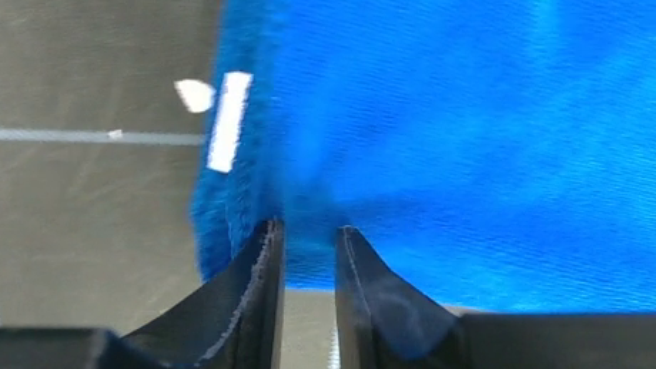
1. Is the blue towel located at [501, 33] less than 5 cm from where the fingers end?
nope
